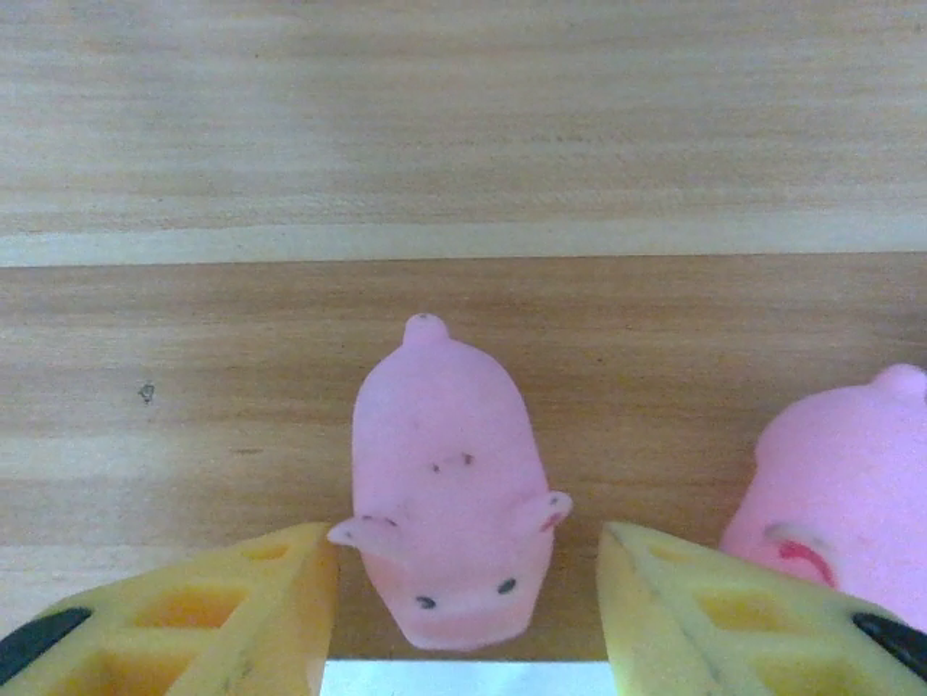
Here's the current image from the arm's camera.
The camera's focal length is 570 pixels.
A grasp on the pink pig requires a jaw opening of about 3.1 cm.
The pink pig lies at roughly 7.7 cm from the camera.
